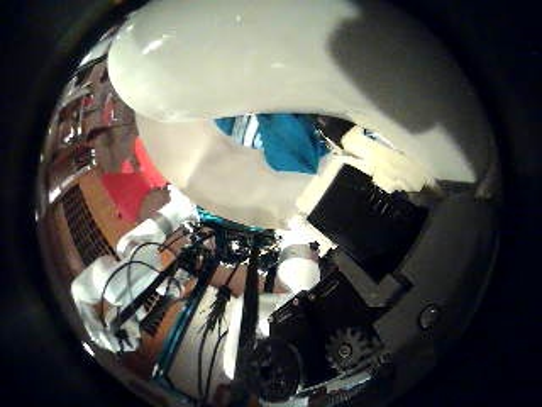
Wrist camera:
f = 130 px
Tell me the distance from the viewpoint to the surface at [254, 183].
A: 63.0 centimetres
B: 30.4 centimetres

B

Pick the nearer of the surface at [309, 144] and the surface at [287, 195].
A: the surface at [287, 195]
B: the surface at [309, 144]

B

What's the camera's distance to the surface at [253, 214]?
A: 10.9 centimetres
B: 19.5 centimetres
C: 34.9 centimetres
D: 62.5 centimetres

C

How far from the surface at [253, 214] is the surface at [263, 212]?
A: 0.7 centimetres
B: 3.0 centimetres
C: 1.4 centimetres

B

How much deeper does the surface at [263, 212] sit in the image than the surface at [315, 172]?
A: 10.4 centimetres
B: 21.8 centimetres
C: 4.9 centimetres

A

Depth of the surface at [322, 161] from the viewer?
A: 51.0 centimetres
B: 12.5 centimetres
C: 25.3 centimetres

C

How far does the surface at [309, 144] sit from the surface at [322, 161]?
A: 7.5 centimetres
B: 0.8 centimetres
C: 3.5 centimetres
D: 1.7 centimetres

A

